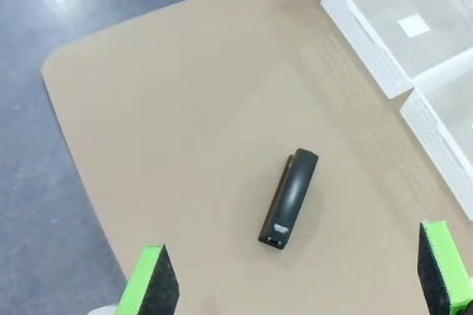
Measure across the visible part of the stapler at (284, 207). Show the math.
Actual size ≈ 12.0 cm
Opposite edges: (270, 246), (306, 150)
Apparent size = √((306 − 270)² + (246 − 150)²) = 103 px
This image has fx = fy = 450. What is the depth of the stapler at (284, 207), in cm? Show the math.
Depth = focal length × actual size ÷ apparent size = 450 × 12.0 ÷ 103 = 52.4 cm
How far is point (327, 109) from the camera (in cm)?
61.8
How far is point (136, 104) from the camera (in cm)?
57.0
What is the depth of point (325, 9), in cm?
69.3
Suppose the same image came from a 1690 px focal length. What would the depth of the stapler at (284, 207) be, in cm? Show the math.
Depth = focal length × actual size ÷ apparent size = 1690 × 12.0 ÷ 103 = 196.9 cm
